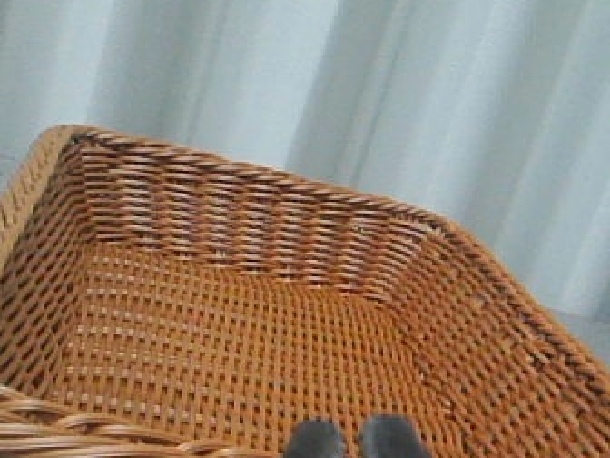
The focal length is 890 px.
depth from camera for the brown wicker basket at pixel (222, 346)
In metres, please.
0.397 meters

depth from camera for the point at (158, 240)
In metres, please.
0.489 meters

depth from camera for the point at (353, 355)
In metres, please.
0.431 meters

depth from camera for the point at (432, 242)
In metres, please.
0.518 meters

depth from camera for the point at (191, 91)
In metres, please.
0.680 meters

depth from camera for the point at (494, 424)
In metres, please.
0.366 meters

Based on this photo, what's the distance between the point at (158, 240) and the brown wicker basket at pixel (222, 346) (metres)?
0.111 meters

